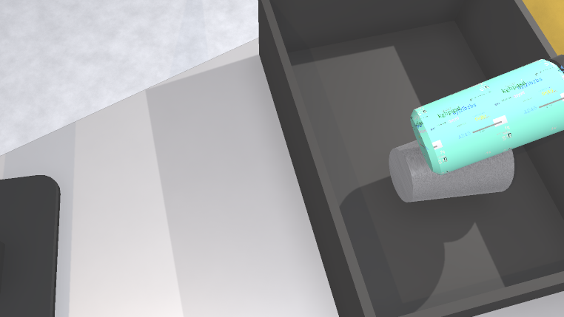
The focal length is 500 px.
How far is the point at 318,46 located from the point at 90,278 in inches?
16.45

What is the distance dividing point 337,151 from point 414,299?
19.6cm

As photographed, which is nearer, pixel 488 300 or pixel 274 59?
pixel 488 300

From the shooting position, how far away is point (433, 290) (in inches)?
21.69

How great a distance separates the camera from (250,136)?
0.635m

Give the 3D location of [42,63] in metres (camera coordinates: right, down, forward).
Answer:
(-0.751, -0.297, 1.556)

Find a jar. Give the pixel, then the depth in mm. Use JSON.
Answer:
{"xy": [502, 113], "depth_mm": 459}

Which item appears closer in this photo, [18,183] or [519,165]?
[18,183]

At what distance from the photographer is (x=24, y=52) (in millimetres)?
1574

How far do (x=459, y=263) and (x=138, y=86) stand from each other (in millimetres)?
1206

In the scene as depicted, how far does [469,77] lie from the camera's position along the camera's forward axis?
2.239 ft

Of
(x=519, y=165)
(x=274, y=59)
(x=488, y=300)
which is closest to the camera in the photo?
(x=488, y=300)

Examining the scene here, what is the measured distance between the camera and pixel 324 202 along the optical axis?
0.482 metres

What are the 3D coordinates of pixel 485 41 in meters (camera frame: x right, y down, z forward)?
(0.271, -0.156, 0.665)

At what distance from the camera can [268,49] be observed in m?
0.608

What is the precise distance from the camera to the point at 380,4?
2.143ft

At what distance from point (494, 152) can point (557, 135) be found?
145 millimetres

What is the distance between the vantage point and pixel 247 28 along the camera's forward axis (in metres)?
1.645
